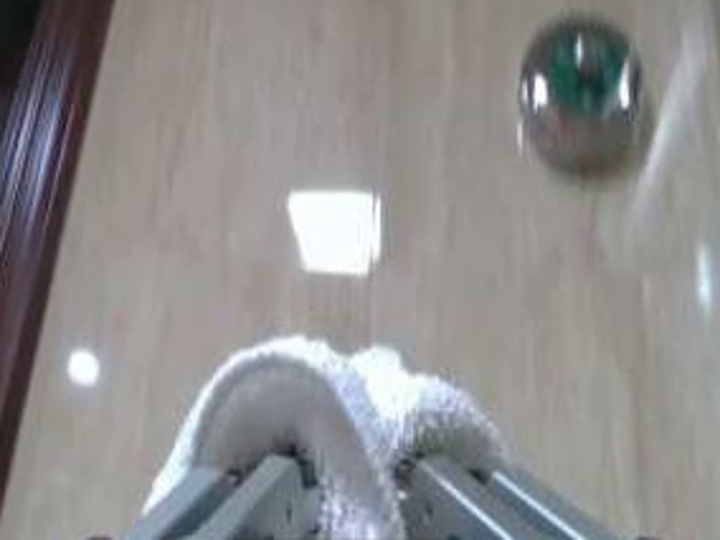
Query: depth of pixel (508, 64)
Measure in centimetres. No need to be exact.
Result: Pixel (508, 64) sits about 48 centimetres away.
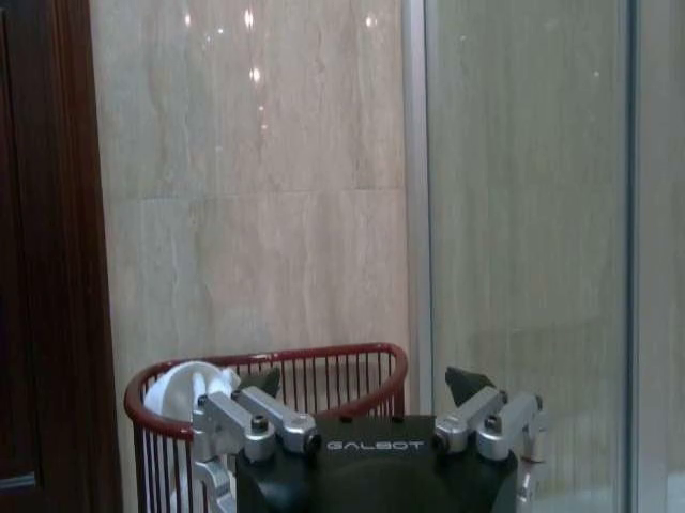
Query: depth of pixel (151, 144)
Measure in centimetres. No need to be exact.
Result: Pixel (151, 144) sits about 55 centimetres away.
